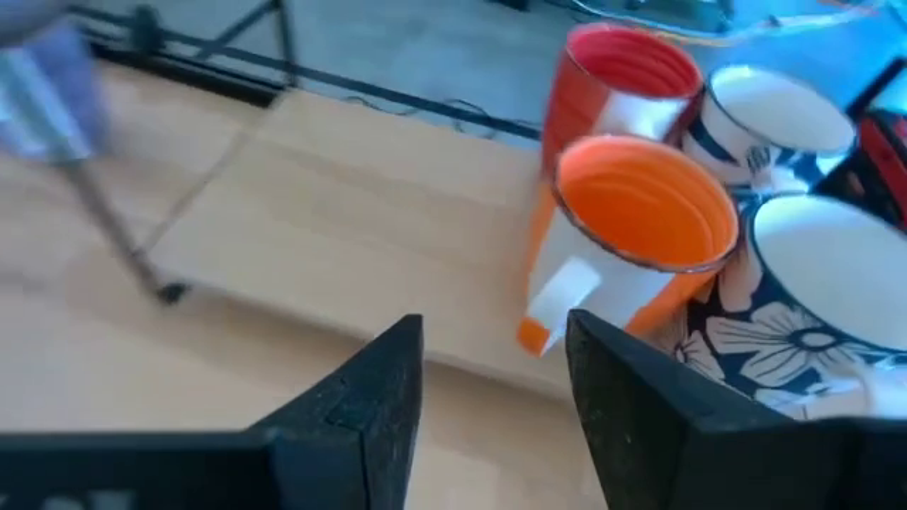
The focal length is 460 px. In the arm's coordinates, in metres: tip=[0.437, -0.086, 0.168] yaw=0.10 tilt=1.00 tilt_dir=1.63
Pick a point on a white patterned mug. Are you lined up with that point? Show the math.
White patterned mug: at (795, 333)
Where the gripper would land if it went straight down: (450, 486)
Gap right in the picture ≈ 0.130 m
Gap up in the picture ≈ 0.034 m
Picture right, in the arm's axes = (cos(yaw), sin(yaw)) = (cos(0.10), sin(0.10)) = (0.995, 0.100)
Picture up, in the arm's axes = (-sin(yaw), cos(yaw)) = (-0.100, 0.995)
Move = gap right × picture right + gap up × picture up = 0.130 × (0.995, 0.100) + 0.034 × (-0.100, 0.995) = (0.126, 0.047) m
Target = tip + move = (0.437, -0.086) + (0.126, 0.047) = (0.563, -0.039) m
Length of the move = √(0.126² + 0.047²) = 0.134 m
Lined up (within 0.02 m)? 0.134 ≥ 0.02, so no
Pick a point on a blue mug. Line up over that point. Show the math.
Blue mug: at (770, 128)
Where the gripper would land if it went straight down: (450, 486)
Gap right in the picture ≈ 0.164 m
Gap up in the picture ≈ 0.153 m
Picture right, in the arm's axes = (cos(yaw), sin(yaw)) = (cos(0.10), sin(0.10)) = (0.995, 0.100)
Picture up, in the arm's axes = (-sin(yaw), cos(yaw)) = (-0.100, 0.995)
Move = gap right × picture right + gap up × picture up = 0.164 × (0.995, 0.100) + 0.153 × (-0.100, 0.995) = (0.148, 0.169) m
Target = tip + move = (0.437, -0.086) + (0.148, 0.169) = (0.585, 0.083) m
Length of the move = √(0.148² + 0.169²) = 0.225 m
Already lined up (within 0.02 m)? 0.225 ≥ 0.02, so no
